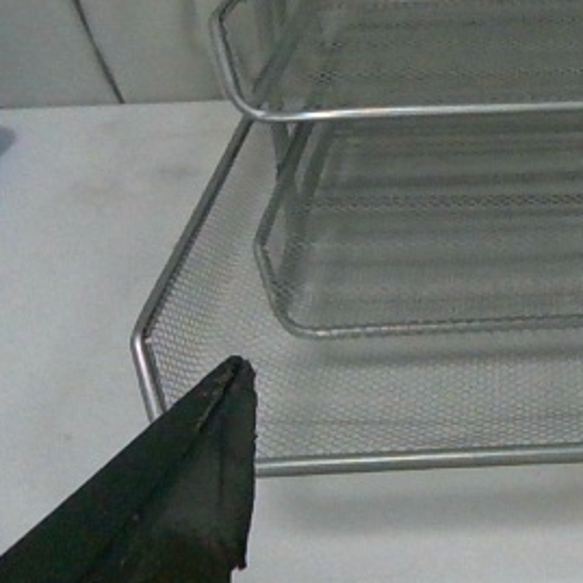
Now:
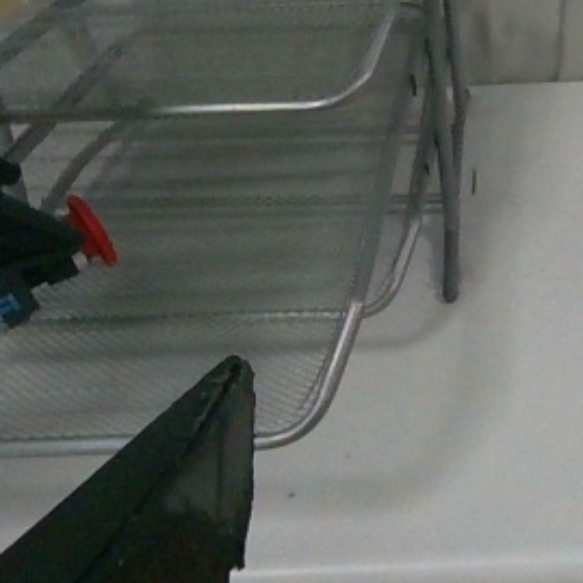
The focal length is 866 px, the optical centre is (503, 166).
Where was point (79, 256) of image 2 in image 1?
moved
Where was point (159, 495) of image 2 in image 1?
on the gripper
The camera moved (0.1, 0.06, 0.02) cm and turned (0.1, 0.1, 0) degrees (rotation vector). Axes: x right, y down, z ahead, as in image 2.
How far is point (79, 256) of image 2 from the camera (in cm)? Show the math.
In image 1: it moved, so can't triangulate
Depth ≈ 37.2 cm
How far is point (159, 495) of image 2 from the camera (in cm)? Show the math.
In image 1: it moves with the camera, so can't triangulate
Depth ≈ 7.7 cm
